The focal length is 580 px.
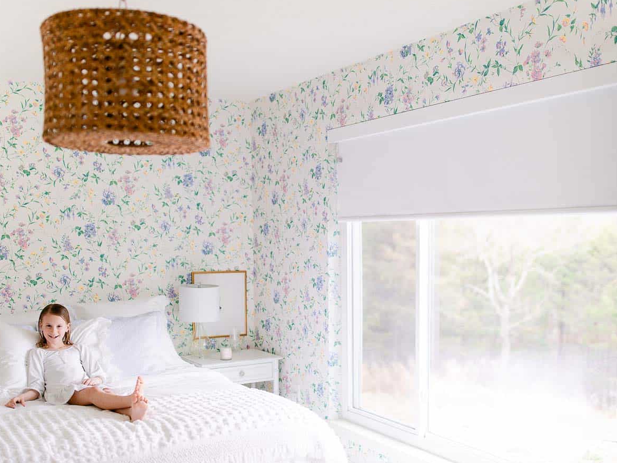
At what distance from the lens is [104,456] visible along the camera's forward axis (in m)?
2.12

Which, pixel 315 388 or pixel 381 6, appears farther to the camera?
pixel 315 388

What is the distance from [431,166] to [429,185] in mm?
100

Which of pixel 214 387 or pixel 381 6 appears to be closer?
pixel 381 6

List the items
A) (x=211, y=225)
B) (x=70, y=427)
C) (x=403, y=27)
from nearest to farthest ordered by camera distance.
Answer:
(x=70, y=427) < (x=403, y=27) < (x=211, y=225)

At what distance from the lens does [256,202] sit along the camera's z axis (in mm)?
4543

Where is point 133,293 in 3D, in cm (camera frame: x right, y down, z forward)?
(-123, 44, 412)

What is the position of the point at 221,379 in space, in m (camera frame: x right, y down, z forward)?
(-0.49, 0.83, 3.29)

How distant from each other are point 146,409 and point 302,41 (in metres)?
1.94

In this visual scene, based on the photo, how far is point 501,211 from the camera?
2.62 metres

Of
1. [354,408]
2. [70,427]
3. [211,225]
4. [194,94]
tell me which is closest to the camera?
[194,94]

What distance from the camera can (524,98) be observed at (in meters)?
2.51

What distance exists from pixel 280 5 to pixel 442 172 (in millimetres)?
1113

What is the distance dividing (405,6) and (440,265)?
56.6 inches

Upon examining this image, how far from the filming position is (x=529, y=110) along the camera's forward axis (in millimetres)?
2510

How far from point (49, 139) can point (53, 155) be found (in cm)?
238

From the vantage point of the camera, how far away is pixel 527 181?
2.52 m

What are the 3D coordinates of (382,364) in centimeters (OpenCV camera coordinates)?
(45, 80, 352)

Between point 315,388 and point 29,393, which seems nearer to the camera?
point 29,393

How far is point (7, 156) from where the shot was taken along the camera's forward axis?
12.2 ft

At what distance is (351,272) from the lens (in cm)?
368

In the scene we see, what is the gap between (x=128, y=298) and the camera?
13.4ft

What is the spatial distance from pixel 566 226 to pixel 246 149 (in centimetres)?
258
